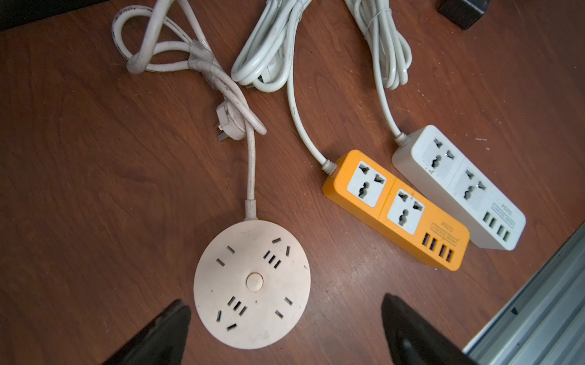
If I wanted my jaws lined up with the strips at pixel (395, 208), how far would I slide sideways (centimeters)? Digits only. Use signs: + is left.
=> -11
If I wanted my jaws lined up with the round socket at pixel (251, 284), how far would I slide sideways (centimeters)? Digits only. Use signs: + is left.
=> 3
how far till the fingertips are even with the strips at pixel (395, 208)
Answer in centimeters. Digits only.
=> 11
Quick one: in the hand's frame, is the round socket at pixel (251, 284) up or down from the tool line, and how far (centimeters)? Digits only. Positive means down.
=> 6
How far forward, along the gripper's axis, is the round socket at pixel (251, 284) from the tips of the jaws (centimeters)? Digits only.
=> 6
